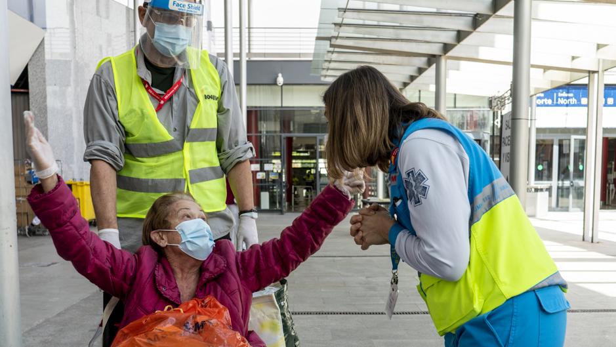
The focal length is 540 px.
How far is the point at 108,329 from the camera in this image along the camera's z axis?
7.34 ft

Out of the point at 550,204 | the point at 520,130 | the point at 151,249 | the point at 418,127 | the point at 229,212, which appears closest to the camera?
the point at 418,127

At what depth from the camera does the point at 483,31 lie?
8.18m

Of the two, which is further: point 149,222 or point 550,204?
point 550,204

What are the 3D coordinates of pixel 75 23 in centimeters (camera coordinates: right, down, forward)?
(-588, -379, 1362)

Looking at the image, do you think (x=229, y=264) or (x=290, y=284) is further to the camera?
(x=290, y=284)

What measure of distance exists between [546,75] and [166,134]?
11.6 metres

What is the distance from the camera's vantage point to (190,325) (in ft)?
6.02

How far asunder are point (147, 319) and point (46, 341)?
3557 millimetres

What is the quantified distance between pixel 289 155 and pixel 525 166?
1241cm

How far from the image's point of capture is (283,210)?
17.6 metres

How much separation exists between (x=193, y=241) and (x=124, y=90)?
81 centimetres

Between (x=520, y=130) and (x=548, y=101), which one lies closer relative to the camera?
(x=520, y=130)

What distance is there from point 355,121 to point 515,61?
4.68 metres

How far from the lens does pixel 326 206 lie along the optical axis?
7.73 ft

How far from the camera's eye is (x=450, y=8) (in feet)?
23.6

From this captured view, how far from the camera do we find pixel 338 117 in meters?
1.96

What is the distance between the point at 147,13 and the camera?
259cm

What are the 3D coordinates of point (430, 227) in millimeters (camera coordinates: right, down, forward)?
(376, 166, 1661)

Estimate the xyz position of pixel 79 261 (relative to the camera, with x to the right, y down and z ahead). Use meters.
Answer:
(-0.86, 0.33, 2.02)

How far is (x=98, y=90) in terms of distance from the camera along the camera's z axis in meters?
2.47

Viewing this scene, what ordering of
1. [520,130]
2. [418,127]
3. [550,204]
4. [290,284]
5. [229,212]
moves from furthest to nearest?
[550,204], [290,284], [520,130], [229,212], [418,127]

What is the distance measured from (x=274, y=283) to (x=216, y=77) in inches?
41.9
